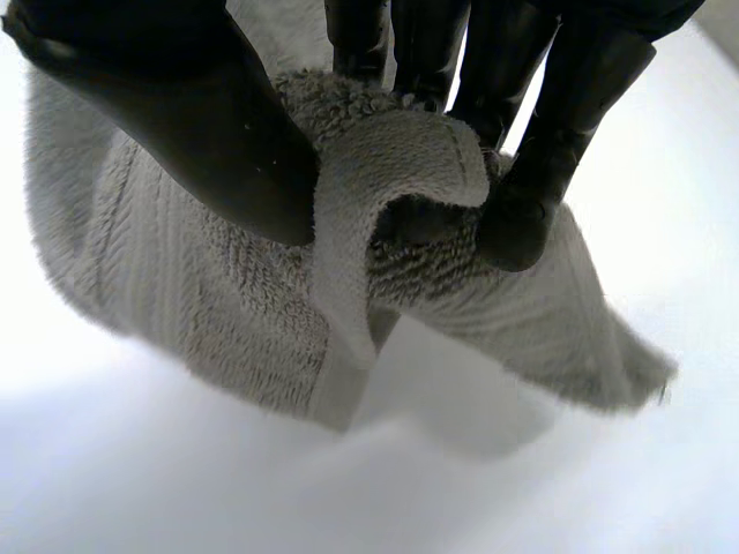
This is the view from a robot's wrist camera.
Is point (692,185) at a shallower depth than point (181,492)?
No.
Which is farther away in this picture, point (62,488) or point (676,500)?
That's point (676,500).
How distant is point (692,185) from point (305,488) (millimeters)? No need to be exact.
Looks like 454 millimetres.
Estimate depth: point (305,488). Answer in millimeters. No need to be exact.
261 millimetres or so.
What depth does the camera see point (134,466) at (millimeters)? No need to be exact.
I'd estimate 245 millimetres.
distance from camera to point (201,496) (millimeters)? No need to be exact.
Roughly 248 millimetres.
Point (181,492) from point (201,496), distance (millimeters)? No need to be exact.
Looks like 11 millimetres.
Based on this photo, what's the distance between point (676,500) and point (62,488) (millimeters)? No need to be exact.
Straight line: 385 millimetres.
